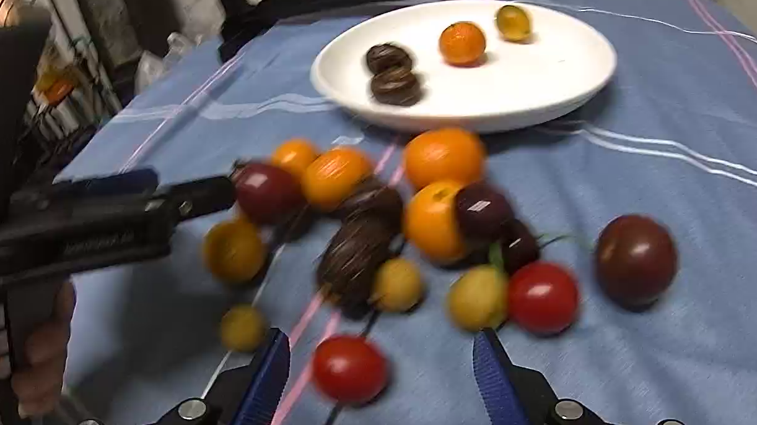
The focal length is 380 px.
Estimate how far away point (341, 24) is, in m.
0.471
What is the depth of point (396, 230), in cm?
19.0
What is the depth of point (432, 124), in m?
0.223
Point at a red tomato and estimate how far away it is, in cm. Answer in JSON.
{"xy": [350, 369], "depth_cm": 13.8}
